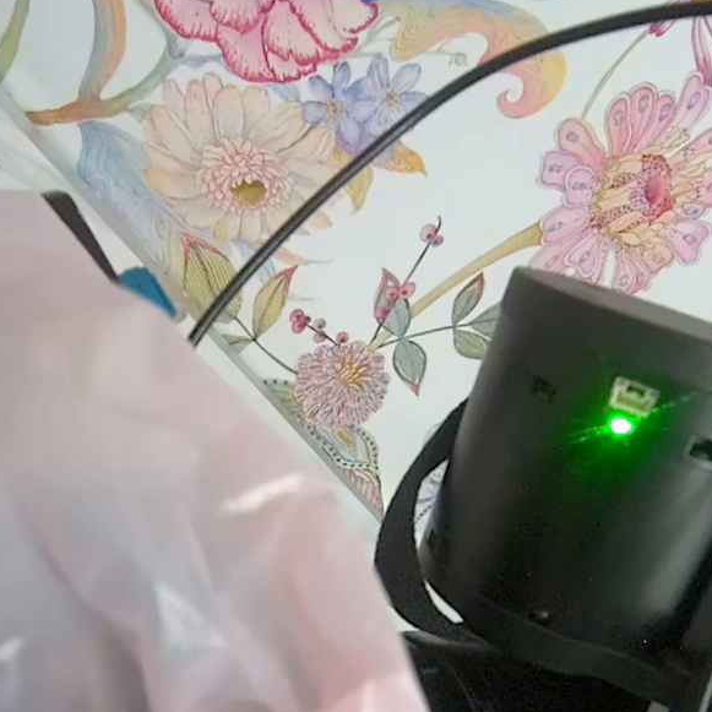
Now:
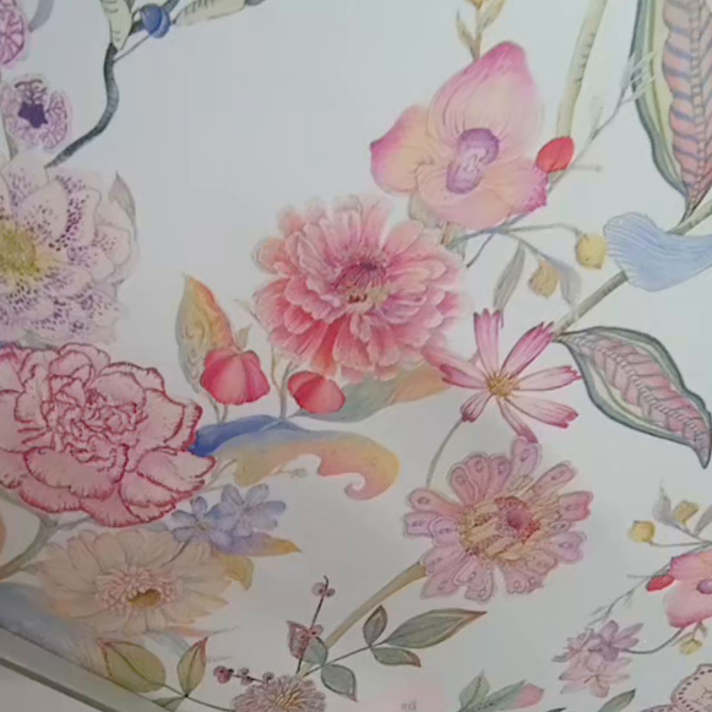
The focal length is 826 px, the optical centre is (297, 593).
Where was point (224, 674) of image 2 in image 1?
[300, 322]
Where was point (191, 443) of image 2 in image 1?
out of view
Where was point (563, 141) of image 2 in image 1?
out of view
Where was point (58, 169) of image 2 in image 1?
out of view
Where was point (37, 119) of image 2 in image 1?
out of view
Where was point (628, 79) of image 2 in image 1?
out of view
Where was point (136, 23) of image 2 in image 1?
out of view
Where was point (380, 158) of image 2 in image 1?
out of view
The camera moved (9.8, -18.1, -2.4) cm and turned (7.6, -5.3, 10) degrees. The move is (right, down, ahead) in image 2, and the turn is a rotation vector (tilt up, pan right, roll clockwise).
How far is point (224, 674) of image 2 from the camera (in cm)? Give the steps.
In image 1: (300, 322)
Lens distortion: small, but non-square pixels can throw off triangulation
Depth ≈ 70.0 cm
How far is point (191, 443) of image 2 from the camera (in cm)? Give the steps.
In image 1: out of view, so can't triangulate
Depth ≈ 53.4 cm
